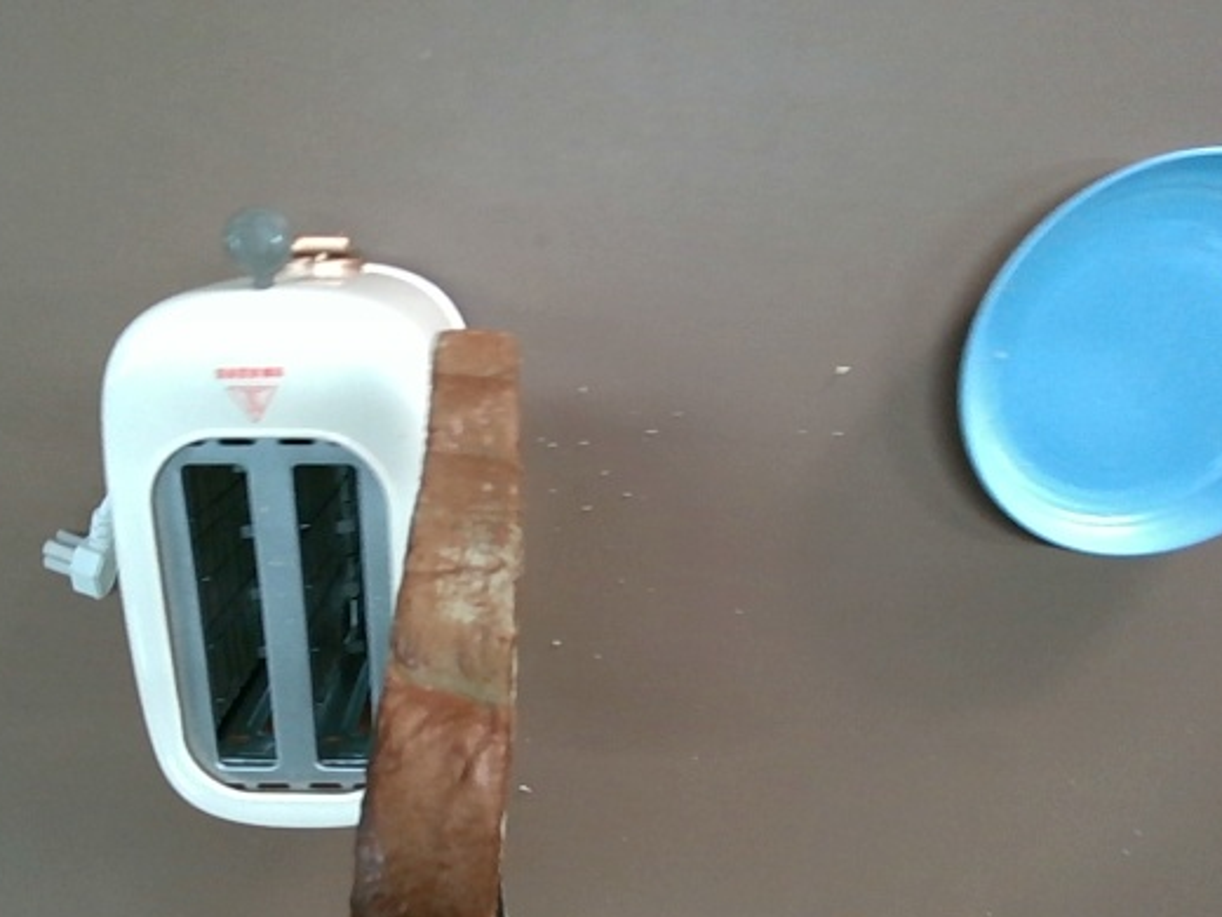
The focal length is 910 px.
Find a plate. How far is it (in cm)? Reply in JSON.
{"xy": [1105, 346], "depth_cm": 45.9}
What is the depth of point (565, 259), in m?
0.456
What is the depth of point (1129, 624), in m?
0.521
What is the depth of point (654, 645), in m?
0.530
